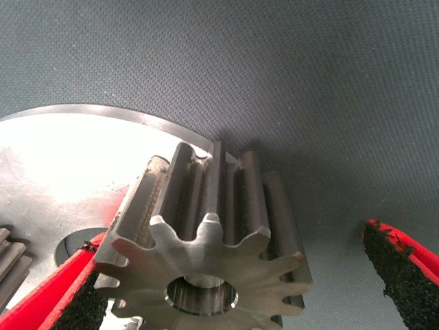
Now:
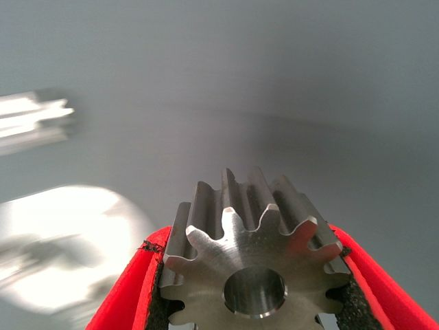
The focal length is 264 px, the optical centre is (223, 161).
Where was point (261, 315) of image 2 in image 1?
moved
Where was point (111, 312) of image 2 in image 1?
on the gripper
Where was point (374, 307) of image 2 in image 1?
on the gripper
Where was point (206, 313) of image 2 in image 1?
moved
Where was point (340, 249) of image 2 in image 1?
on the gripper
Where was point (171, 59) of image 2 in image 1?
out of view
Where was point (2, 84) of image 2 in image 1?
out of view
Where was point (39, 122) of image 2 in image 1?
out of view
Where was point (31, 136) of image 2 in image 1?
out of view
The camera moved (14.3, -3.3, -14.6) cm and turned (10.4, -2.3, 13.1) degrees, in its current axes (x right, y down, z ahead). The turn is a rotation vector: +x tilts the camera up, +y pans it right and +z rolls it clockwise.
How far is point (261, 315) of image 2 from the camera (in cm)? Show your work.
Match in image 1: it moved, so can't triangulate
Depth ≈ 7.1 cm
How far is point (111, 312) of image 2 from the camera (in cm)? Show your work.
Match in image 1: it moves with the camera, so can't triangulate
Depth ≈ 5.8 cm
